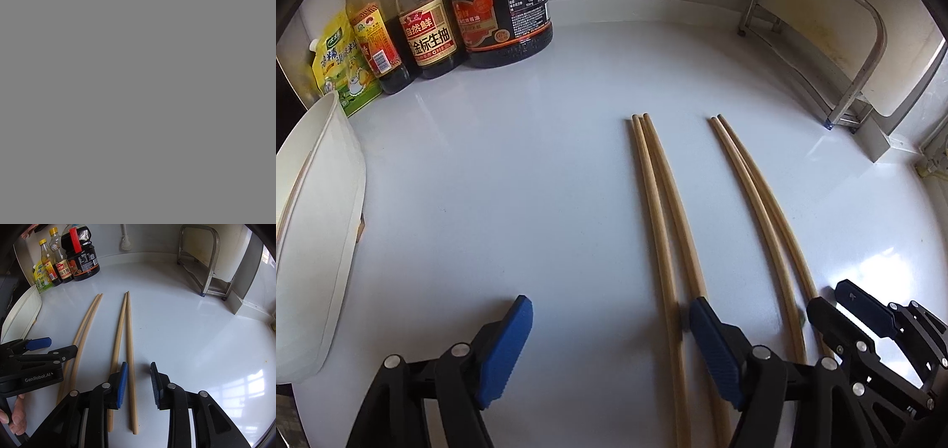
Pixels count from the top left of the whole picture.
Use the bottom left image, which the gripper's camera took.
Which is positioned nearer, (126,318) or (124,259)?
(126,318)

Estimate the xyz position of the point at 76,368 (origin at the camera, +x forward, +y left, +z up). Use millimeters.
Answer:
(130, 90, -40)

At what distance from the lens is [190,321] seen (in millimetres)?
161

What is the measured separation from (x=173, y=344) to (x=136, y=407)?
0.096m

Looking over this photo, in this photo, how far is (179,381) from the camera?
0.384ft

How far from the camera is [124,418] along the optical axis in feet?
0.325

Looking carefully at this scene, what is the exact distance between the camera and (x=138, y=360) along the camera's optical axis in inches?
5.32

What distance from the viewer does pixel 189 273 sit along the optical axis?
22.2cm

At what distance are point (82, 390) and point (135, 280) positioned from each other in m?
0.258

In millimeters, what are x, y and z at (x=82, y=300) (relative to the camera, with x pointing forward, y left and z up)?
(213, 133, 96)

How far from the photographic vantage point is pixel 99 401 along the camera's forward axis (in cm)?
5.8

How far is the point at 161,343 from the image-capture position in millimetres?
145

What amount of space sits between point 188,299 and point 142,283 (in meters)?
0.111

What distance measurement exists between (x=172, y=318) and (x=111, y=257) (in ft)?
1.104

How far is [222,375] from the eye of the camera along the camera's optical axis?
112 mm

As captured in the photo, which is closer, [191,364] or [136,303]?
[191,364]

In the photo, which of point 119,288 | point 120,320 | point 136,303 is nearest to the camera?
point 120,320
